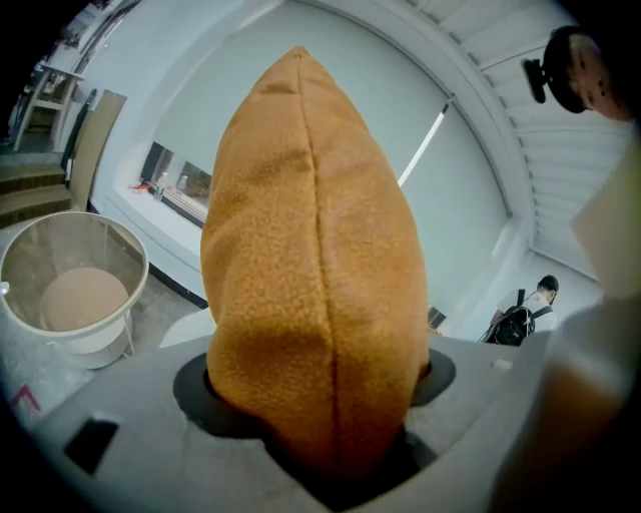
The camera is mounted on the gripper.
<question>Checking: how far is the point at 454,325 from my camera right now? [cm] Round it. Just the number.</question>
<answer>151</answer>
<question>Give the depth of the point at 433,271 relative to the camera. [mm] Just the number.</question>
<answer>1251</answer>
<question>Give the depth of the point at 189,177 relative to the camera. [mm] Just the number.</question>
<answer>945</answer>
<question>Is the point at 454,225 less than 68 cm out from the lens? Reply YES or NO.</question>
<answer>NO</answer>
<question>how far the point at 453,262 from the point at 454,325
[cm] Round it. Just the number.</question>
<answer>99</answer>
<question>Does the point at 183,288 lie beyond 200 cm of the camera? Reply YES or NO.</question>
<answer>NO</answer>
